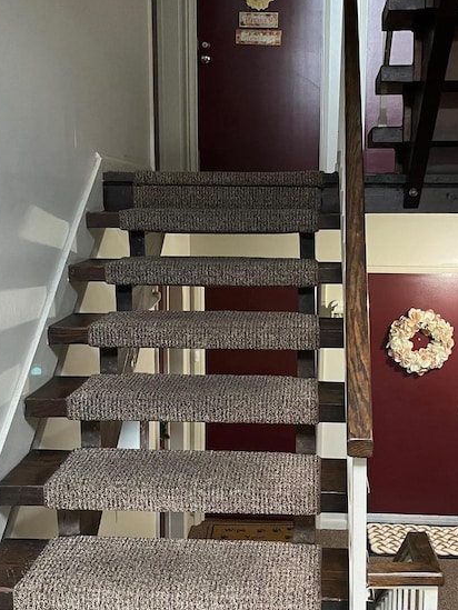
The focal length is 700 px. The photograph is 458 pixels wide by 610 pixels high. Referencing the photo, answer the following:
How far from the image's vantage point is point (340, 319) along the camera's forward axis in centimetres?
219

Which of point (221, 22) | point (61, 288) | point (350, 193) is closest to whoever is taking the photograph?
point (350, 193)

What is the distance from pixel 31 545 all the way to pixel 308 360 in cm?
91

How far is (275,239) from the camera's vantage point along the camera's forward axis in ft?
14.9

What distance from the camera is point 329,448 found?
487cm

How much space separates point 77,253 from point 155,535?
1.87 metres

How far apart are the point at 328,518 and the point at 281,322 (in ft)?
10.5

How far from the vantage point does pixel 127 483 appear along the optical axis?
1.70m

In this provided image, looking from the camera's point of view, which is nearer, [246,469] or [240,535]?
[246,469]

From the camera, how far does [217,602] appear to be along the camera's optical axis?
1448 mm

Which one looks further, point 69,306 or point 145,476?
point 69,306

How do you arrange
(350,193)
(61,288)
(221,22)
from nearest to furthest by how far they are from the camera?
(350,193) < (61,288) < (221,22)

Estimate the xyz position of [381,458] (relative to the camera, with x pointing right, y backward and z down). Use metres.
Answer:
(1.08, -4.89, 1.08)

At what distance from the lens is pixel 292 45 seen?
4.15 metres

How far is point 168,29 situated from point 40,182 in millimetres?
2364

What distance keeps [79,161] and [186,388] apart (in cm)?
94

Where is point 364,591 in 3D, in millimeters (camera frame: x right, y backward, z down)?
(257, -1315, 546)

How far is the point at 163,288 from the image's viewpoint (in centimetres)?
382

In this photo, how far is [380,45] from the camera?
163 inches

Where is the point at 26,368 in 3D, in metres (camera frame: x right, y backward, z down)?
(-0.55, -1.94, 0.17)

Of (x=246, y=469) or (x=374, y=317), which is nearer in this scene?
(x=246, y=469)

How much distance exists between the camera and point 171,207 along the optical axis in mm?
2667

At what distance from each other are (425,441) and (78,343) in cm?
336
